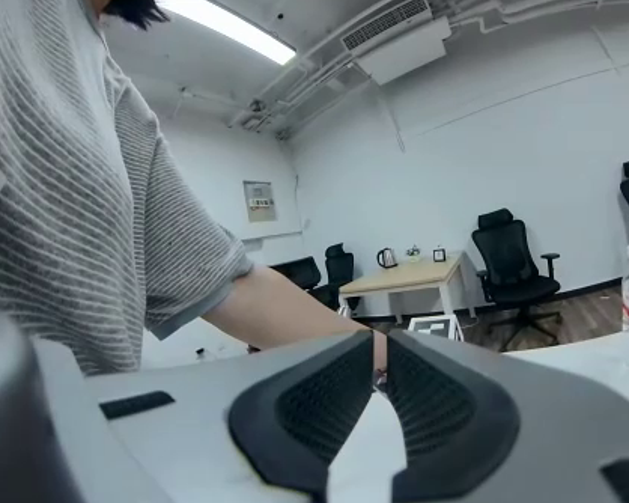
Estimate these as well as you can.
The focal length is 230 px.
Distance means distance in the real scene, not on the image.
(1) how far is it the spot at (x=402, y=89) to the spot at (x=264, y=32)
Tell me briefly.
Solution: 1.7 metres
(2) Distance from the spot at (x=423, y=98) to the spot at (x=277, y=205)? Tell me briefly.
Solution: About 2.3 metres.
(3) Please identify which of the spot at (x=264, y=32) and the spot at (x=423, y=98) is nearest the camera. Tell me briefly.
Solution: The spot at (x=264, y=32) is closest.
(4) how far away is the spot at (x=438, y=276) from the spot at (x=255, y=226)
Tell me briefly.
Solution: About 2.3 metres apart.
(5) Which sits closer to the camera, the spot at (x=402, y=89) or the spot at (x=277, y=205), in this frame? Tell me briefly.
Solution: That would be the spot at (x=402, y=89).
